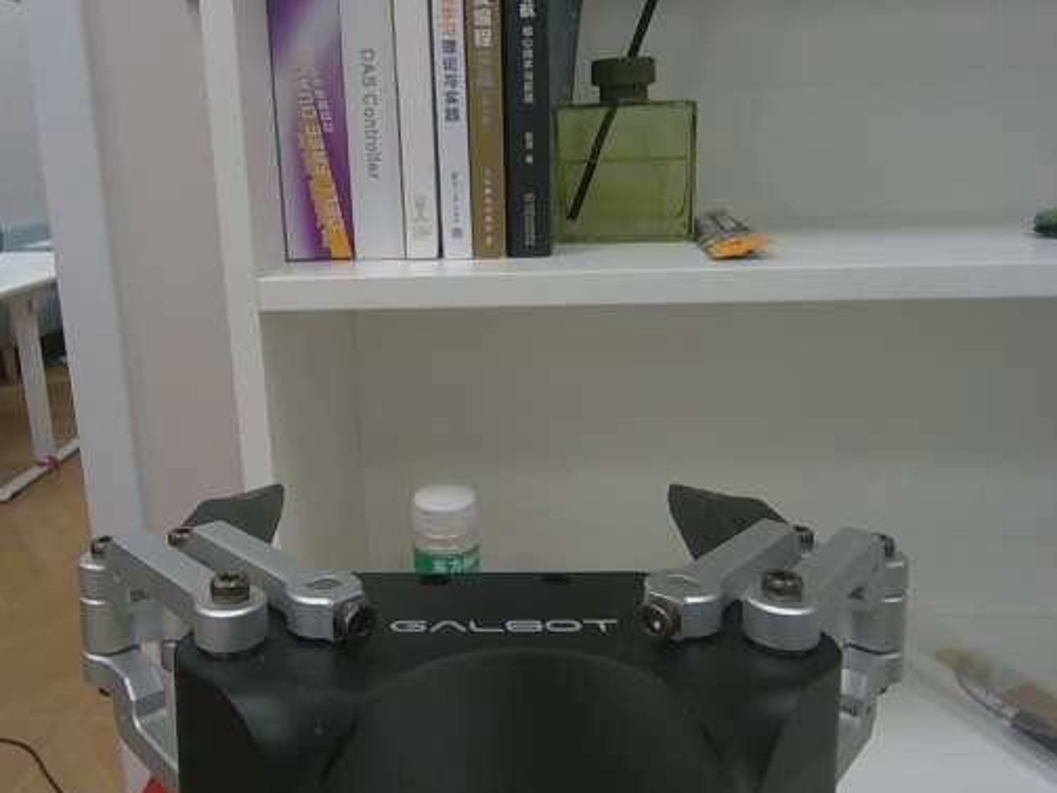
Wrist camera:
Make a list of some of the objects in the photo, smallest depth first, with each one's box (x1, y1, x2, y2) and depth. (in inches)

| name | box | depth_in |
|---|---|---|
| white capped bottle | [411, 485, 480, 575] | 19.3 |
| green glass diffuser bottle | [554, 57, 696, 243] | 20.8 |

